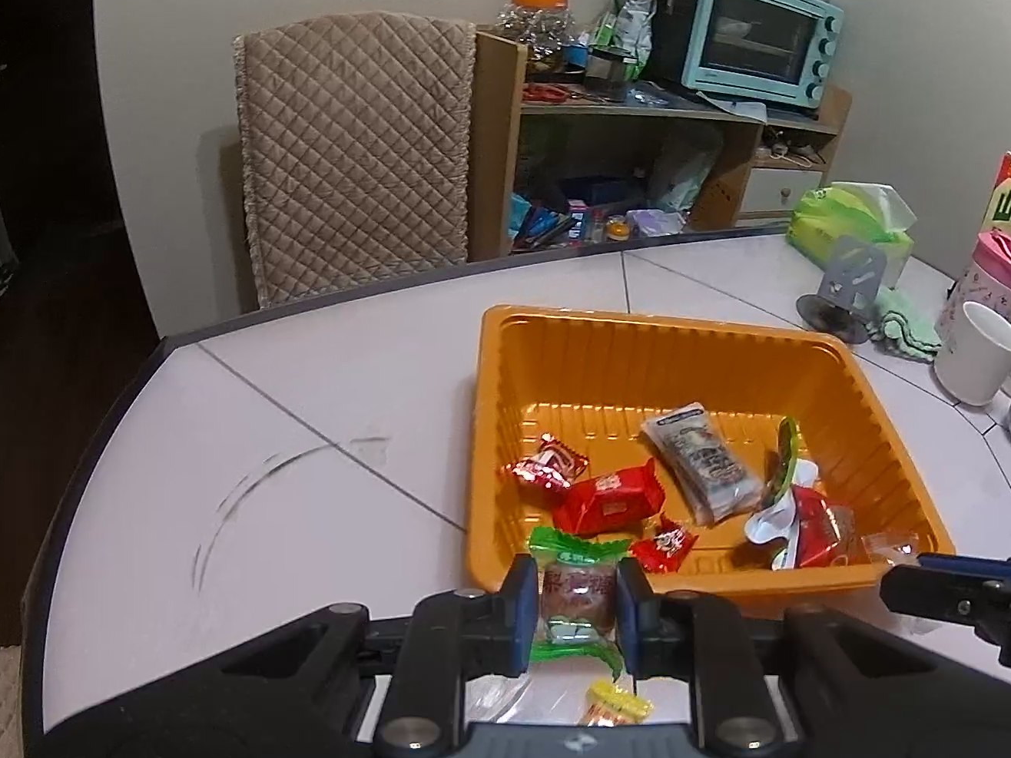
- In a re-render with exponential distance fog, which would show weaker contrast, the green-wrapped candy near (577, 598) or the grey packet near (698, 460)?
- the grey packet
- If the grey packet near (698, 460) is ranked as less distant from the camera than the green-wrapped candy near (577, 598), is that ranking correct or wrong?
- wrong
